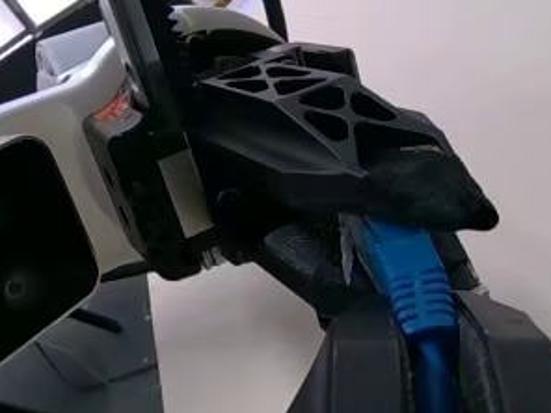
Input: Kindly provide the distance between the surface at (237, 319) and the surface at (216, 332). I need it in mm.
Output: Looks like 11 mm.
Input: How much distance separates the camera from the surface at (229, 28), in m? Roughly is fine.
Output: Somewhere near 0.19 m.
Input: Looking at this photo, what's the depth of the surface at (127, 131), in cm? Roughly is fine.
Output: About 16 cm from the camera.
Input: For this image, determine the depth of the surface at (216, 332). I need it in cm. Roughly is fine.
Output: Roughly 34 cm from the viewpoint.
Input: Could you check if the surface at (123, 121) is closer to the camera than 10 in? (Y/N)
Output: Y.
